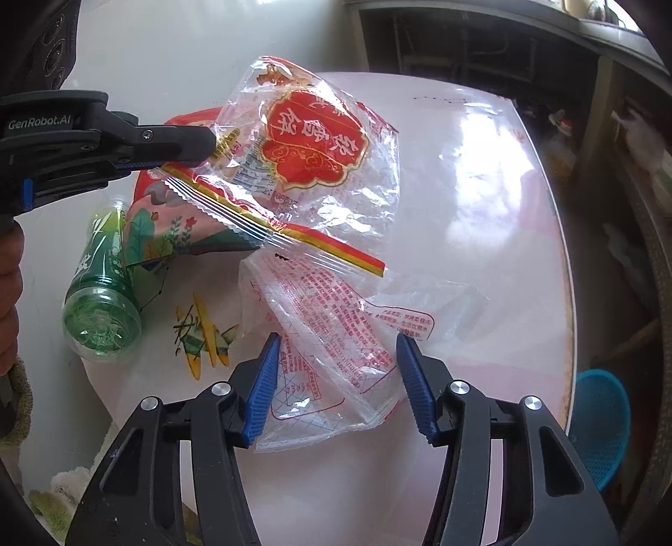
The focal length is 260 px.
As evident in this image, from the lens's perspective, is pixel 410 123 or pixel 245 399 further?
pixel 410 123

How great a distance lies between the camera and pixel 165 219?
14.7 cm

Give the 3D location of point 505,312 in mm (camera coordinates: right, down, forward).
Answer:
(121, 28, 164)

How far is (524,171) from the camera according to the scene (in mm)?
234

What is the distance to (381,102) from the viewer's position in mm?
380

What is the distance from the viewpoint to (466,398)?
69mm

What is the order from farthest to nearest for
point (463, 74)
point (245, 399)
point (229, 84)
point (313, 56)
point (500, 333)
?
point (463, 74)
point (313, 56)
point (229, 84)
point (500, 333)
point (245, 399)

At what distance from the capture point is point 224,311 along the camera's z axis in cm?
18.7

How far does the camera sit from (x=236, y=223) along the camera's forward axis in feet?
0.381

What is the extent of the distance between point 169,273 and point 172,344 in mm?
73

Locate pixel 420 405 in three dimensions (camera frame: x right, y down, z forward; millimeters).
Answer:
(28, 46, 81)

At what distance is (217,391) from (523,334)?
19.0 cm

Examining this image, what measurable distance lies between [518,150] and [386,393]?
1.096 ft

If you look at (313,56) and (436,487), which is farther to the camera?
(313,56)

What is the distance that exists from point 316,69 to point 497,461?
40.23 inches

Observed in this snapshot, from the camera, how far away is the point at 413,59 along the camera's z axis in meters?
1.028

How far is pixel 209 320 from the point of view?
185 millimetres
